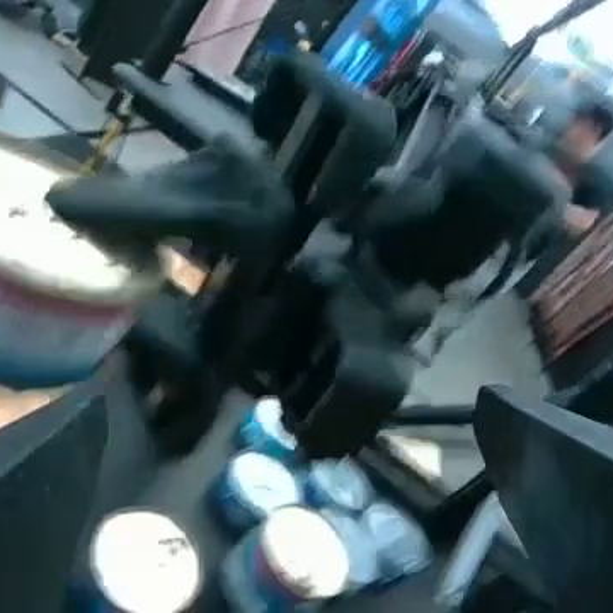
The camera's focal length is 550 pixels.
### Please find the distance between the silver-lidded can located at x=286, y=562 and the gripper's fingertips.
Approximately 0.394m.

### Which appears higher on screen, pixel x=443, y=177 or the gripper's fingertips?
Pixel x=443, y=177.

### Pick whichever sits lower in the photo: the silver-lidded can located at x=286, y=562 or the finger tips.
The silver-lidded can located at x=286, y=562.

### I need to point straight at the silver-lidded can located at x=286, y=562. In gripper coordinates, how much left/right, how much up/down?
Right 0.023m, down 0.295m.

